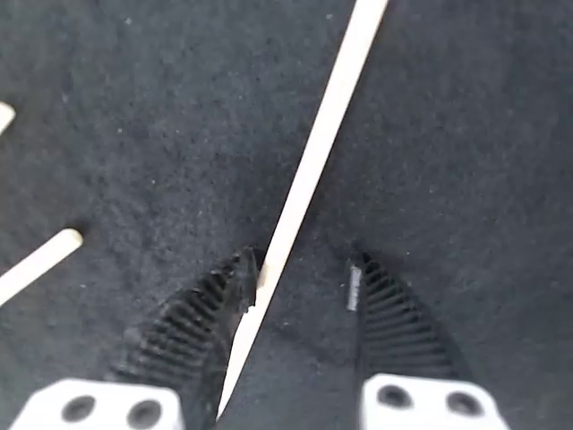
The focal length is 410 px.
Between pixel (x=410, y=155) and pixel (x=432, y=404), the lens is nearest to pixel (x=432, y=404).
Relative to the camera, the single chopstick at (x=313, y=161) sits at a depth of 0.111 meters.
Measured from the camera, the closer of pixel (x=85, y=31) and pixel (x=286, y=293) is pixel (x=85, y=31).
In this image, the depth of pixel (x=145, y=203) is roughly 0.111 meters.
From where the picture was taken, pixel (x=489, y=261) is about 0.122 meters away.
